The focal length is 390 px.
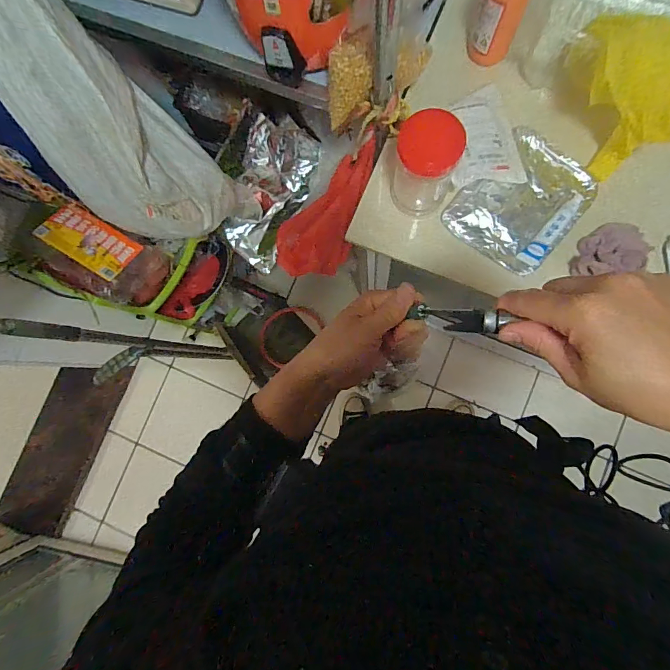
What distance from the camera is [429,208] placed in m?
0.645

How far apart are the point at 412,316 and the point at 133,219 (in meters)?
0.676

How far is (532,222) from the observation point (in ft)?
2.040

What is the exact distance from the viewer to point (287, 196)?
1.014 m

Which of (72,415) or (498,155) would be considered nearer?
(498,155)

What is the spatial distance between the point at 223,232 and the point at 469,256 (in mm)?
681

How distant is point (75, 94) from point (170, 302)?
0.561 m

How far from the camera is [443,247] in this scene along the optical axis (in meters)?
0.639

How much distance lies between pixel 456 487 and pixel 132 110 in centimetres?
73.8

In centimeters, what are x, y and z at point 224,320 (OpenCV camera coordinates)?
(-37.7, -4.9, 133.2)

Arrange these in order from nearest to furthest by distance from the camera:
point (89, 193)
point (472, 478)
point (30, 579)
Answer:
point (472, 478), point (89, 193), point (30, 579)

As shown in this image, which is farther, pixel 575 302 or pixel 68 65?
pixel 68 65

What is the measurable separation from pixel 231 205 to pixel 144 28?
0.340 meters

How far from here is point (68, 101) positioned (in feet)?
1.933

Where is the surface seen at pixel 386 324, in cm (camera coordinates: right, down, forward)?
(4.3, -0.9, 32.5)

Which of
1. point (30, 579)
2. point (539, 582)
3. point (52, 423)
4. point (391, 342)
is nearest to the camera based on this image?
point (391, 342)

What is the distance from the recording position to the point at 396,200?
25.65 inches

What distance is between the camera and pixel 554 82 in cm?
63.8

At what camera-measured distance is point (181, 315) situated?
1098 mm

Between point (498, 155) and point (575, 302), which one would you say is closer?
point (575, 302)

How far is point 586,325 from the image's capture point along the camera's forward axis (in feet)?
0.730

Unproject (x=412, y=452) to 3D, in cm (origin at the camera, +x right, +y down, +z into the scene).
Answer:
(9.3, 14.2, 47.1)

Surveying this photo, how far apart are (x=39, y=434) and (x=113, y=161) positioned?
3.840ft
